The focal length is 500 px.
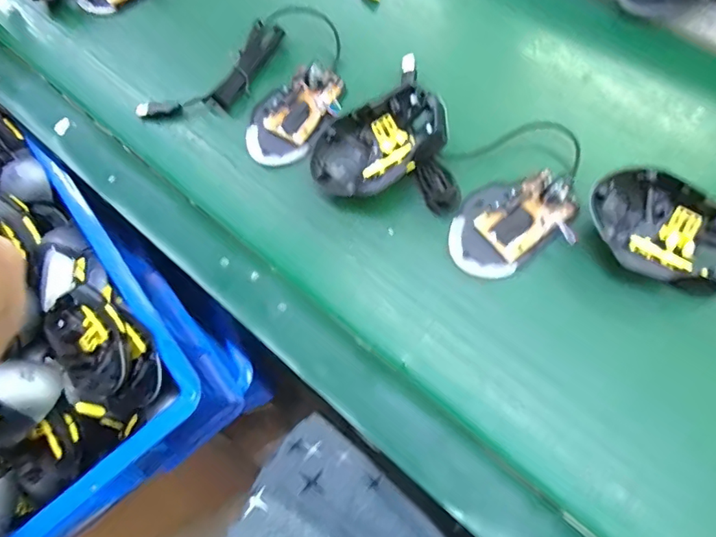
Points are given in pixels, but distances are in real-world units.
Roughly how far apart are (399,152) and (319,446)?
28.2cm

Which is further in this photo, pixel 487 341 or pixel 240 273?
pixel 240 273

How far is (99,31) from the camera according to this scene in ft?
1.86

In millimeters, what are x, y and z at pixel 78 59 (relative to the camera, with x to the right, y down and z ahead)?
(-307, -230, 561)

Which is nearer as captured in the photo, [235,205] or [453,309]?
[453,309]

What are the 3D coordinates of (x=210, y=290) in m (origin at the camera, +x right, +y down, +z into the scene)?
(-0.127, 0.019, 0.436)

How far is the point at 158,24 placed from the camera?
56.1cm

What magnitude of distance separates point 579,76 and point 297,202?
0.924 feet

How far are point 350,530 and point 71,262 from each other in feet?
1.29

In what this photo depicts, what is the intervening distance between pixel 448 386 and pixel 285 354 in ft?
0.44

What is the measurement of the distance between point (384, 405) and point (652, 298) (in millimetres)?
222

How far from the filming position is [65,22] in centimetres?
57.9

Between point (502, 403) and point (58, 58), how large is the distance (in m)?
0.58

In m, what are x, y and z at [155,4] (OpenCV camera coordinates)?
(-0.224, -0.294, 0.565)

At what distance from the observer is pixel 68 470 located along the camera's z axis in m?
0.48

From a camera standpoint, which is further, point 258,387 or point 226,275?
point 258,387

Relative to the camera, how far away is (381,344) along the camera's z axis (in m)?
0.40

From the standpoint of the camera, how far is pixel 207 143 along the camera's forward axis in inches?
19.31

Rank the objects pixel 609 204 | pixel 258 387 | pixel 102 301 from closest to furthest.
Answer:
1. pixel 609 204
2. pixel 102 301
3. pixel 258 387

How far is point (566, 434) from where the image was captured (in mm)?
361

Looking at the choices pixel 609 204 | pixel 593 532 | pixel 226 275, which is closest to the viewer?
pixel 593 532

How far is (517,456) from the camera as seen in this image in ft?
1.16

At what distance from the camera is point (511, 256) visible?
39.8cm
